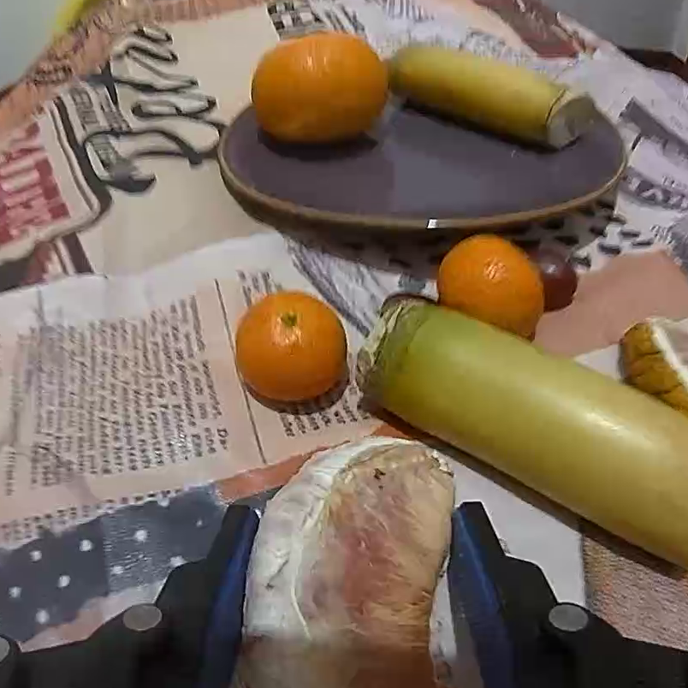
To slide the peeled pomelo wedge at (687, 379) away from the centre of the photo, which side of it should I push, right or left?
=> Left.
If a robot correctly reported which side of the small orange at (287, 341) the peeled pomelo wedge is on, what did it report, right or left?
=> Right.
